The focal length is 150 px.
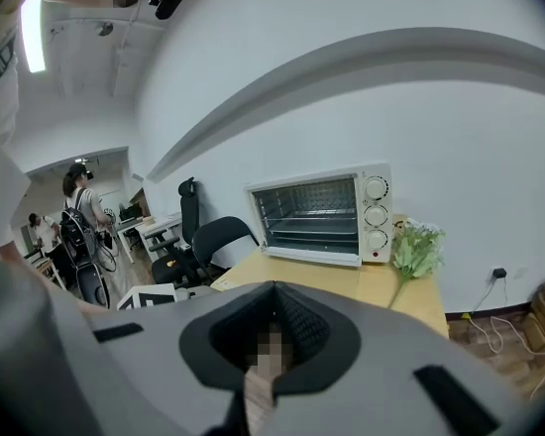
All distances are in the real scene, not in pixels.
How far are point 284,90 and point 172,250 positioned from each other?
1.373m

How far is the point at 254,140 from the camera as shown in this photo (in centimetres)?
86.2

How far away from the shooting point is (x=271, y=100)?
70.2 centimetres

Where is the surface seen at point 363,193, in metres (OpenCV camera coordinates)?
(0.204, -0.052, 0.302)

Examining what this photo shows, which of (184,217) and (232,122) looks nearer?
(232,122)

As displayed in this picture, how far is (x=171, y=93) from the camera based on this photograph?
3.164ft

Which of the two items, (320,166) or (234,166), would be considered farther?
(234,166)

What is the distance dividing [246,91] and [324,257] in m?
0.864

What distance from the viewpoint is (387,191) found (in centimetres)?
27.1

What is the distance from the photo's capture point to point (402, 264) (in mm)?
281

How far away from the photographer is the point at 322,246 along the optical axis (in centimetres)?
48.4

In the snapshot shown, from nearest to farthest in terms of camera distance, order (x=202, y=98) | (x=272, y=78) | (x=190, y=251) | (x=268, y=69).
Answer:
(x=268, y=69)
(x=272, y=78)
(x=202, y=98)
(x=190, y=251)

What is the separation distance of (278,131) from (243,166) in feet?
1.180

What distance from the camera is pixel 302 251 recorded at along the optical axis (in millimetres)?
478

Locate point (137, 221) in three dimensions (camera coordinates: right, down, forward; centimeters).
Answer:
(-323.4, 13.5, 289.0)

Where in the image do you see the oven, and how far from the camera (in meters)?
[322,216], 0.598 meters

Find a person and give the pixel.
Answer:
[90,200]

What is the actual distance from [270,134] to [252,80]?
305mm

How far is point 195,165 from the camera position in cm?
131.8
